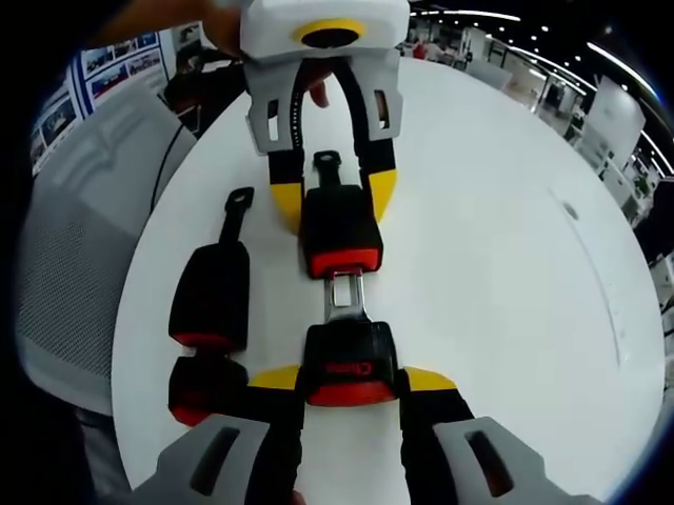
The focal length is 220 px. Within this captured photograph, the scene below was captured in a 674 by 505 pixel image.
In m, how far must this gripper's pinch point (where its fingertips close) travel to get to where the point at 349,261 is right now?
0.065

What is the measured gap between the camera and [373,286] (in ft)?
0.524

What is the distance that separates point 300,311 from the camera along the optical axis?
150 millimetres

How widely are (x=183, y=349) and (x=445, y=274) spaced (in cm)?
21.6

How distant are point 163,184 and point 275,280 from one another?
0.270 metres

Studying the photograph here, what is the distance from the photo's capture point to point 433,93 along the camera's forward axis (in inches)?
17.22

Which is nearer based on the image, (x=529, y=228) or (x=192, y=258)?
(x=192, y=258)

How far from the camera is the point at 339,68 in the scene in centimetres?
10.5

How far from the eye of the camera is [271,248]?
177 millimetres

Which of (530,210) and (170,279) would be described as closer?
(170,279)

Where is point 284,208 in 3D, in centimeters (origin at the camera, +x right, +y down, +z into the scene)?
(-4.2, -3.7, 15.5)

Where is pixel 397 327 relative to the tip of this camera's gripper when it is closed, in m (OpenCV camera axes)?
(0.033, -0.016, 0.018)

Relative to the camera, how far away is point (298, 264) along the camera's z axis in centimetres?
16.9

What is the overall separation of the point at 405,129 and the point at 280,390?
1.150 ft

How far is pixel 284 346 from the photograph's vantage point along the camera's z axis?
137mm

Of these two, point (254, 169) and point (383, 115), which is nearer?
point (383, 115)

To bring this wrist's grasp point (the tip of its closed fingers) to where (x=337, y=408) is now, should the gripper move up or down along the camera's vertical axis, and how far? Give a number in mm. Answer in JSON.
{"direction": "down", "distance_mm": 31}

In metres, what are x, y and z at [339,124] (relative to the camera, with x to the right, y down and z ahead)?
(-0.006, -0.205, 0.294)

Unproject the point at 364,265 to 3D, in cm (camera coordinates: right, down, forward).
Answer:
(1.5, 0.4, 15.3)

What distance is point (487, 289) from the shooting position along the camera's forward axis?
0.156 meters

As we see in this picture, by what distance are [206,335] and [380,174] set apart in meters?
0.157

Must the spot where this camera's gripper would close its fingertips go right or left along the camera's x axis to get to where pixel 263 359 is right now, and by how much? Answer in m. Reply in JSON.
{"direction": "left", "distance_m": 0.057}

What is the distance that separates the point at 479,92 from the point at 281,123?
2.984 feet

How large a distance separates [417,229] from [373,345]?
11.4cm

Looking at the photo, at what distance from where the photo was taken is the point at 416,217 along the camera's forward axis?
195mm

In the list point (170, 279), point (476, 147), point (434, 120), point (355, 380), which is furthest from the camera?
point (434, 120)

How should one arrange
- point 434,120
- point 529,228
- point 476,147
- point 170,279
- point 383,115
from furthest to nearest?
point 434,120, point 476,147, point 529,228, point 170,279, point 383,115
